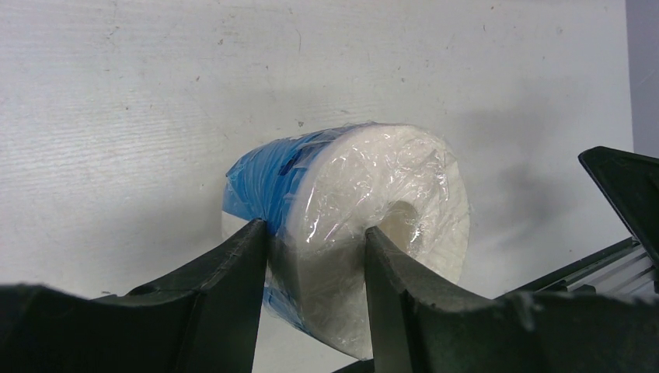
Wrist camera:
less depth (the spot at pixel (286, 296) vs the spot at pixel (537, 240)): The spot at pixel (286, 296).
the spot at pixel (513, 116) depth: 15.8 inches.
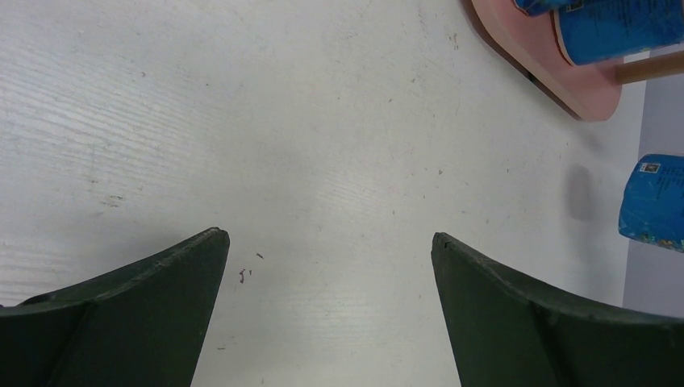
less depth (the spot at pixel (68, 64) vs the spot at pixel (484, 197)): The spot at pixel (68, 64).
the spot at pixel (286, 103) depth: 9.1 inches.
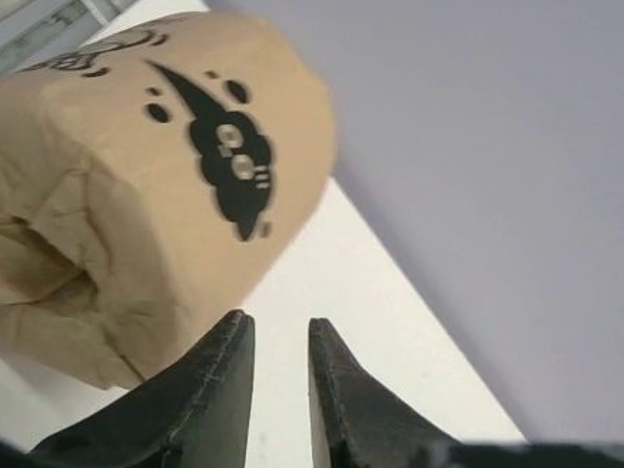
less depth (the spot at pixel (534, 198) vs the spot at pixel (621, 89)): The spot at pixel (621, 89).
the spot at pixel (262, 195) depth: 7.8 inches.
